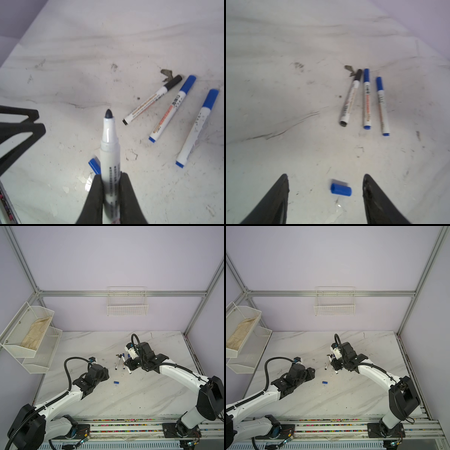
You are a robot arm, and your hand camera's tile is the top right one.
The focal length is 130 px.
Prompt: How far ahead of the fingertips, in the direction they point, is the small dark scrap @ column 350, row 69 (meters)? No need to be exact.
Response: 0.24 m.

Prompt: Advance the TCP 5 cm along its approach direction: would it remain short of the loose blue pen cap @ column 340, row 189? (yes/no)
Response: Yes.

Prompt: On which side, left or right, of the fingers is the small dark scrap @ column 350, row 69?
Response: Right.

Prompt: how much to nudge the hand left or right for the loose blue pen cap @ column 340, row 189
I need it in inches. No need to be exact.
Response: 1 in right.

